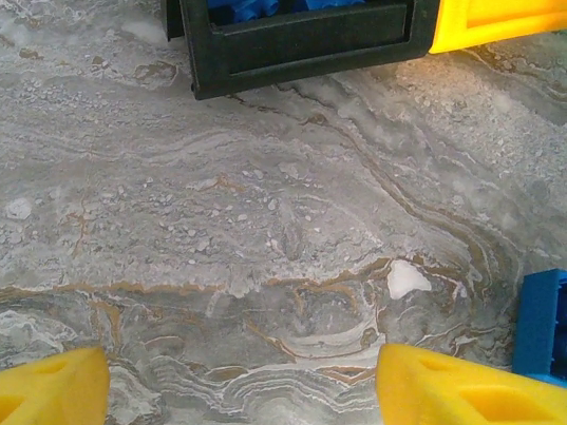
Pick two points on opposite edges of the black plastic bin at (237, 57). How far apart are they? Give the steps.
Physical size ~ 13.1 cm
Edge pixels: (166, 30), (434, 30)
Size in the image = 434 - 166 = 268 px
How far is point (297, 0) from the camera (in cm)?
22.1
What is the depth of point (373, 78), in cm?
23.0
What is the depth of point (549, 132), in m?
0.23
